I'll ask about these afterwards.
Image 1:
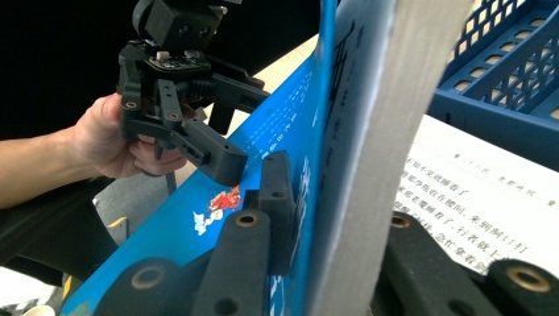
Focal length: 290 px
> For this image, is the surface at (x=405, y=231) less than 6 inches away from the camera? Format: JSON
{"value": true}
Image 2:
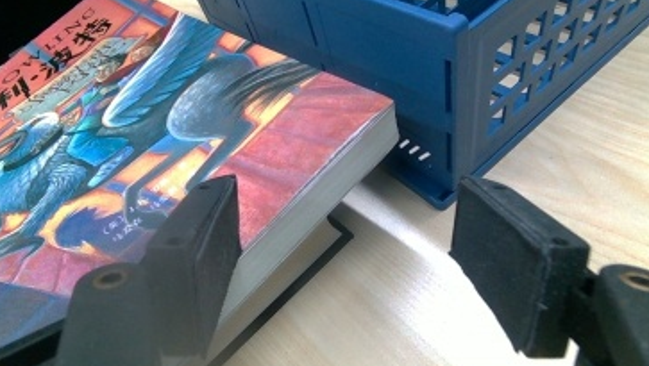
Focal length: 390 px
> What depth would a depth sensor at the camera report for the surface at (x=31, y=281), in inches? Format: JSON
{"value_in": 5.3}
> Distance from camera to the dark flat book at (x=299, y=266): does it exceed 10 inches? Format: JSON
{"value": false}
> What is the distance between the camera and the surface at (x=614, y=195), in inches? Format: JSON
{"value_in": 6.8}
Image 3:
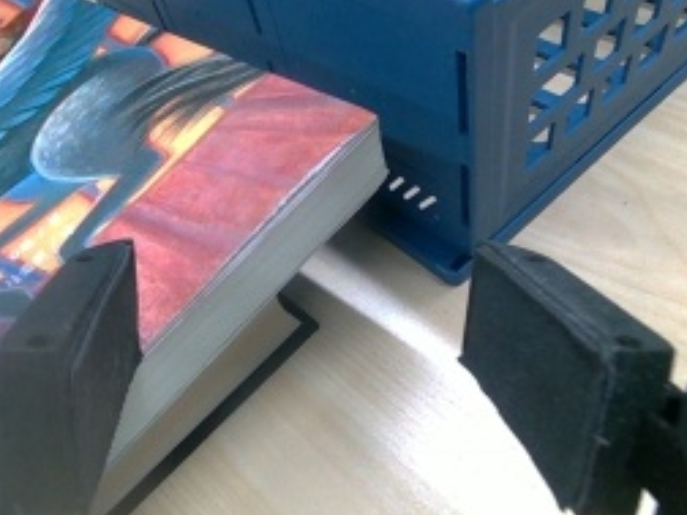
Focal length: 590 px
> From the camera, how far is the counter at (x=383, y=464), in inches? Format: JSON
{"value_in": 6.5}
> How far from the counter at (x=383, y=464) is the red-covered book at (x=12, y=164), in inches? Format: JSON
{"value_in": 5.2}
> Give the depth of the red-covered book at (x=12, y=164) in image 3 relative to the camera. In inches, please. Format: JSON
{"value_in": 6.1}
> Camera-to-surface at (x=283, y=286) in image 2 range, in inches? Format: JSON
{"value_in": 7.2}
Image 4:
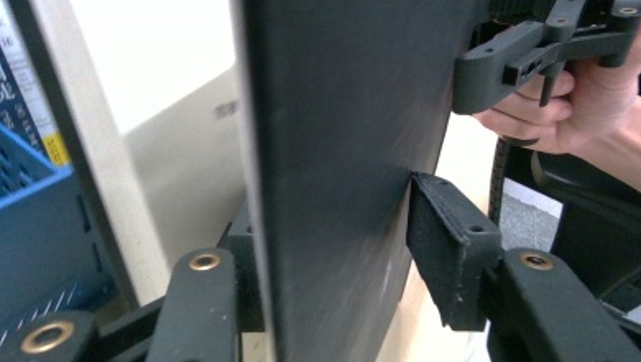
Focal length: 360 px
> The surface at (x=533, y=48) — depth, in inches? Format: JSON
{"value_in": 5.6}
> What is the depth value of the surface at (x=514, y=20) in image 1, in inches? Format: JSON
{"value_in": 12.4}
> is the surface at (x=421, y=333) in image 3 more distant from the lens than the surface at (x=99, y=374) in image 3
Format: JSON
{"value": true}
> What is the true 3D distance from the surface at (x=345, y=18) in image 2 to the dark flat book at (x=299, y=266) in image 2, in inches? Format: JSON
{"value_in": 4.5}
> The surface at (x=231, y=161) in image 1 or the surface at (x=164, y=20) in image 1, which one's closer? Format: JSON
{"value": "surface at (x=231, y=161) in image 1"}
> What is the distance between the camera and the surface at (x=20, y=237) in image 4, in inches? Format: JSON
{"value_in": 5.5}
